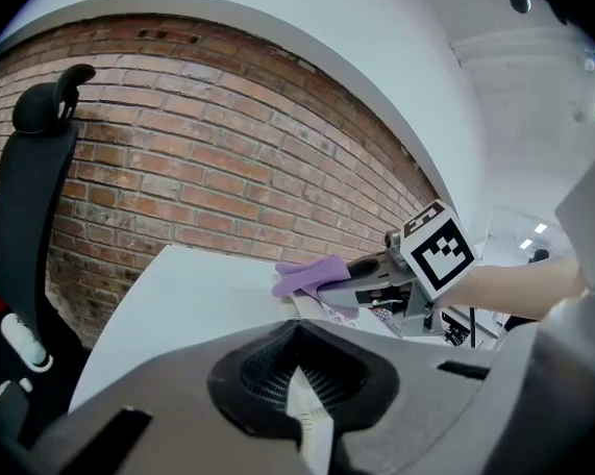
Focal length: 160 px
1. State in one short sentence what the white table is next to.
The white table is next to a brick wall.
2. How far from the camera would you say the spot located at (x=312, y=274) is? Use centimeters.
approximately 21.4 cm
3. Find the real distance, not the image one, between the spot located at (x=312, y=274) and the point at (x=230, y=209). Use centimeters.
approximately 34.7 cm
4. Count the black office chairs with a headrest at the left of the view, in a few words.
One chair.
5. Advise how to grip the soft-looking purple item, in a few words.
Pinch it gently.
